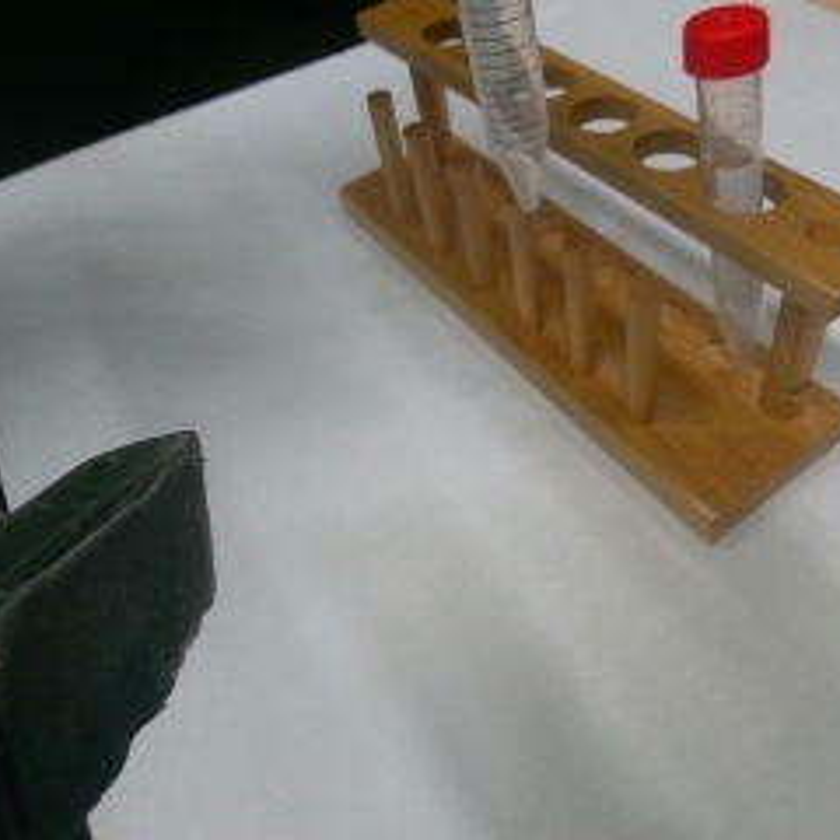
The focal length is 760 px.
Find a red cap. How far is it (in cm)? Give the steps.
Position in the image: (712, 61)
Endpoints: (684, 42), (768, 42)
Span in pixels = 768 - 684 = 84 px
Real span: about 2.0 cm
Depth = focal length * real span / span in pixels = 760 * 2.0 / 84 = 18.1 cm
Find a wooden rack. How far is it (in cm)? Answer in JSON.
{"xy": [712, 428], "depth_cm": 25.4}
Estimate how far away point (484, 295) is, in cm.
30.6
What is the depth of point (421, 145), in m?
0.28
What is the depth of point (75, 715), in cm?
6.3
